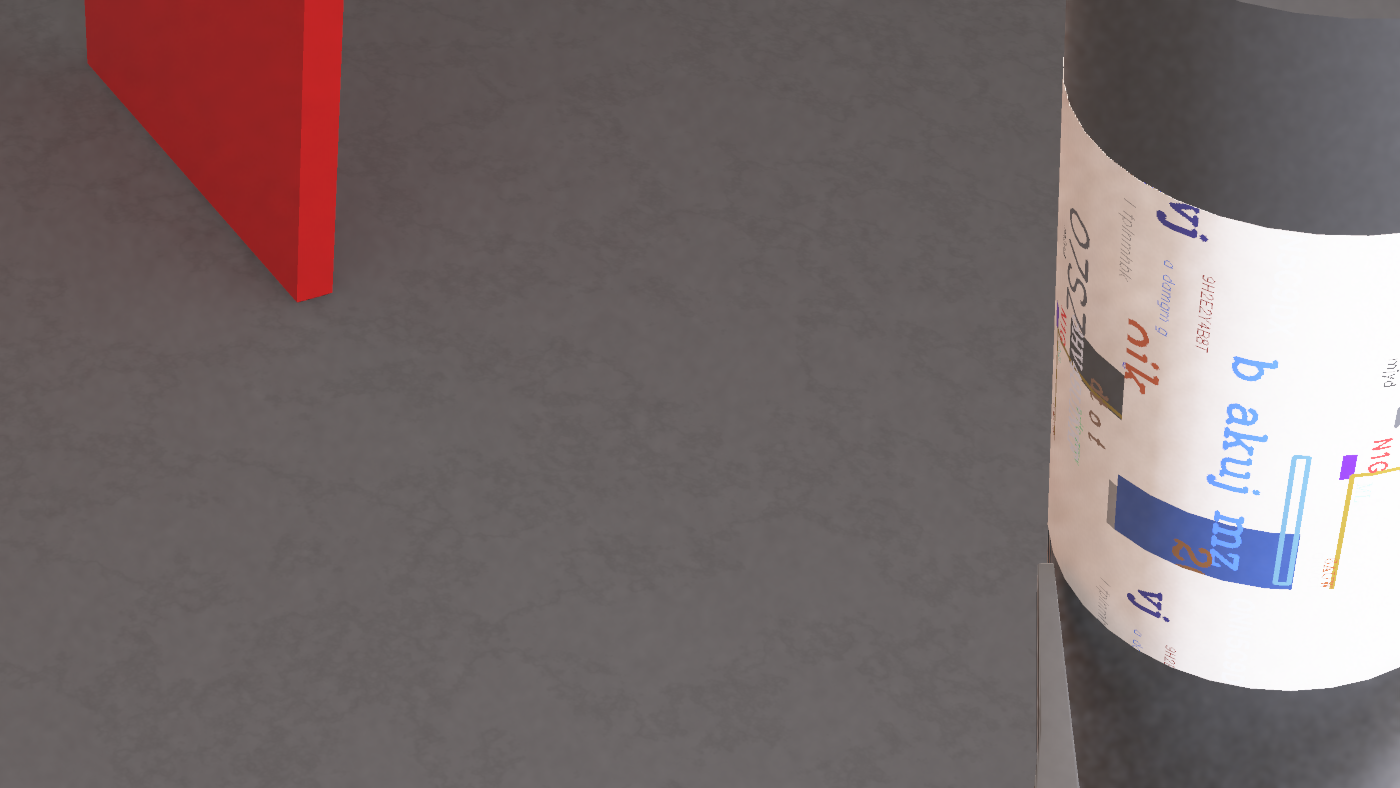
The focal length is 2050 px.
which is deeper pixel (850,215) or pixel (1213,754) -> pixel (850,215)
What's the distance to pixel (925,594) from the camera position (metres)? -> 1.74
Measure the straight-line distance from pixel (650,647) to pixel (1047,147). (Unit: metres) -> 0.99
